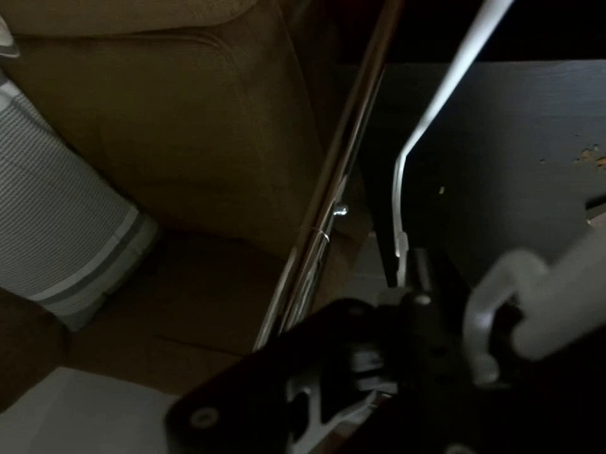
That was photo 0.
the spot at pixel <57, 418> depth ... 1165 millimeters
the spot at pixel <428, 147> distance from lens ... 616 millimeters
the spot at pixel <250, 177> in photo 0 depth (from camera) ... 838 millimeters
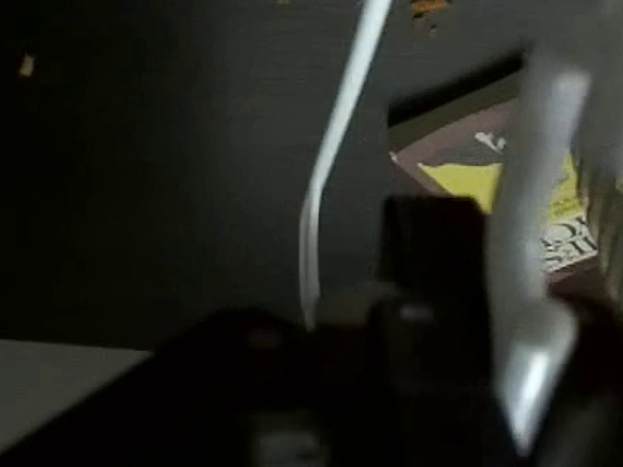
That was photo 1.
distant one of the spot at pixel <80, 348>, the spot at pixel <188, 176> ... the spot at pixel <80, 348>
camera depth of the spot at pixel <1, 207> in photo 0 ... 922 millimeters
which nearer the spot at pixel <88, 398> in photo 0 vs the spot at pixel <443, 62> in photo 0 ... the spot at pixel <443, 62> in photo 0
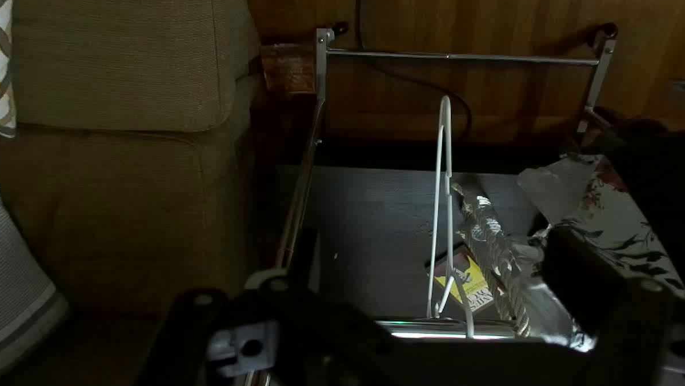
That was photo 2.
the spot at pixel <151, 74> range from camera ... 754 millimeters
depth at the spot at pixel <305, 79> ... 1226 millimeters
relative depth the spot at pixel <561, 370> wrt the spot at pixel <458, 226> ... -758 millimeters
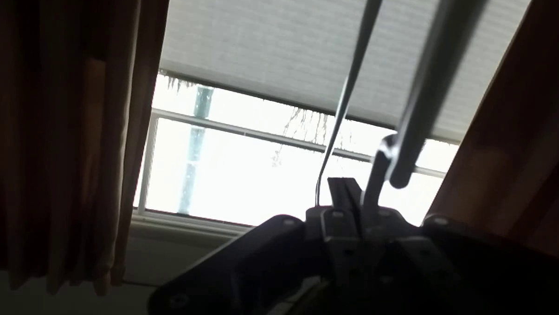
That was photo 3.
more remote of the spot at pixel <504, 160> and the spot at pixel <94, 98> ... the spot at pixel <504, 160>
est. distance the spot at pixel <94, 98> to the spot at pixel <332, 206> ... 868 millimeters
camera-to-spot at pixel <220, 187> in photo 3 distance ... 1143 millimeters
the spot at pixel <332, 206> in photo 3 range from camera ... 131 millimeters
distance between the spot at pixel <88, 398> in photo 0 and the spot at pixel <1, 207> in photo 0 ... 516 millimeters
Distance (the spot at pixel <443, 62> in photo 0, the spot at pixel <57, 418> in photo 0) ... 1183 millimeters
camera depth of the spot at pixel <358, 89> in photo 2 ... 1183 millimeters
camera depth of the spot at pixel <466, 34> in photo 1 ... 520 millimeters
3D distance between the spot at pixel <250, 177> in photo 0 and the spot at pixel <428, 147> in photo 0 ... 344 millimeters
